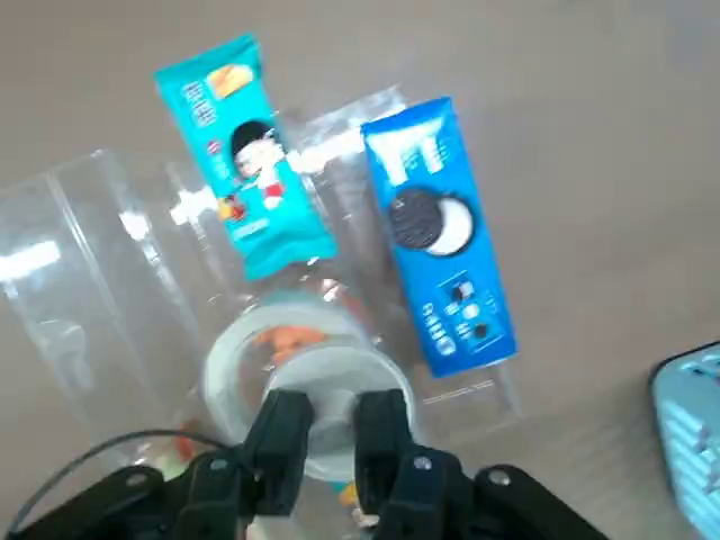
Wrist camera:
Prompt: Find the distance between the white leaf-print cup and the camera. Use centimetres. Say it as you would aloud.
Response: No white leaf-print cup visible

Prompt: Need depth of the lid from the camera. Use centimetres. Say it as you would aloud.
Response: Sixteen centimetres

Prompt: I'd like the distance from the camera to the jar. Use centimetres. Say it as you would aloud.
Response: Twenty centimetres

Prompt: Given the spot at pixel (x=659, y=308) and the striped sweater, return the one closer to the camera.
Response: Not in view

